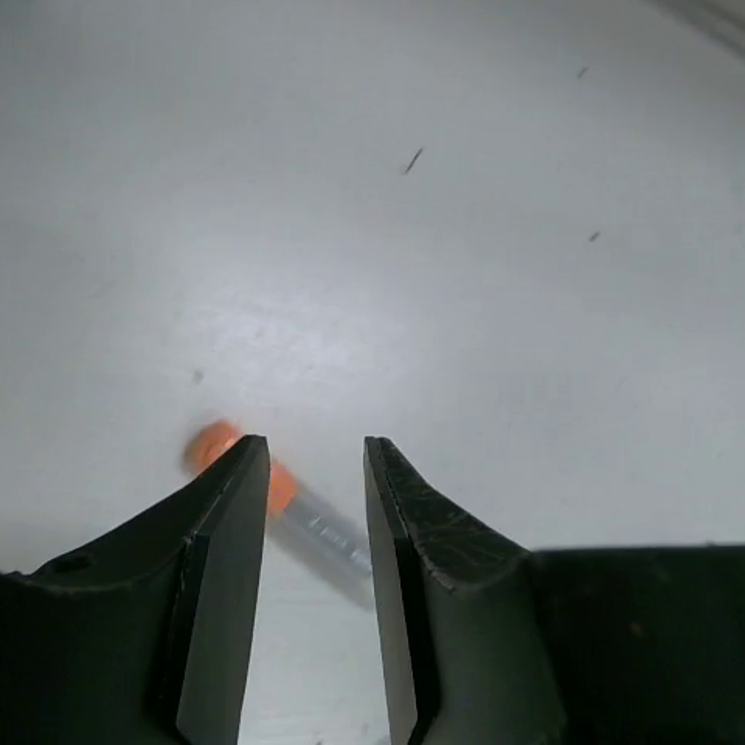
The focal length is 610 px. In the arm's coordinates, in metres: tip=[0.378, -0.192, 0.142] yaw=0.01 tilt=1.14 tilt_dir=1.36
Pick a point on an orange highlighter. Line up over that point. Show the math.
Orange highlighter: at (304, 512)
Where the gripper would land: (198, 470)
Gap right in the picture: about 0.047 m
Gap up in the picture: about -0.018 m
Picture right, in the arm's axes = (cos(yaw), sin(yaw)) = (cos(0.01), sin(0.01)) = (1.000, 0.010)
Picture up, in the arm's axes = (-sin(yaw), cos(yaw)) = (-0.010, 1.000)
Move = gap right * picture right + gap up * picture up = 0.047 * (1.000, 0.010) + (-0.018) * (-0.010, 1.000) = (0.047, -0.018) m
Target = tip + move = (0.378, -0.192) + (0.047, -0.018) = (0.425, -0.210) m
Length of the move = sqrt(0.047^2 + (-0.018)^2) = 0.050 m
Lined up before the move (within 0.02 m)? 0.050 >= 0.02, so no
